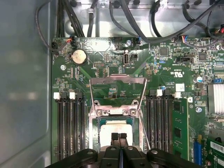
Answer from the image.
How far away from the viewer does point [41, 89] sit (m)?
Roughly 0.172m from the viewpoint.
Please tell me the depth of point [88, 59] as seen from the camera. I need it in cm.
It's about 20.0cm away.
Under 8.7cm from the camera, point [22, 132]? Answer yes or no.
No.
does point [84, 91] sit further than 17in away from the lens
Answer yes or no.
No.
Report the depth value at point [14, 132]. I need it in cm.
That's 12.0cm.
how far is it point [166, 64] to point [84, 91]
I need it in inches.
My estimate is 4.9in.
